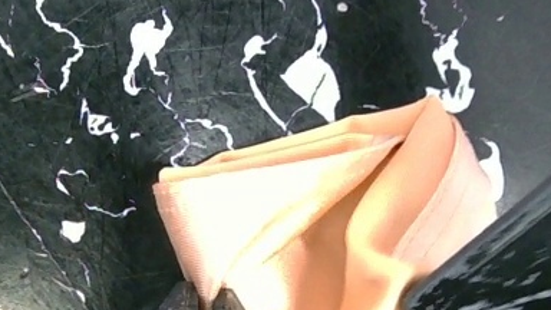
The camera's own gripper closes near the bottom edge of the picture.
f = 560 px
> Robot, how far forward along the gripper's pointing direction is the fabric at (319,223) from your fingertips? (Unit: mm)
15 mm
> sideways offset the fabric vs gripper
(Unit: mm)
right by 29 mm
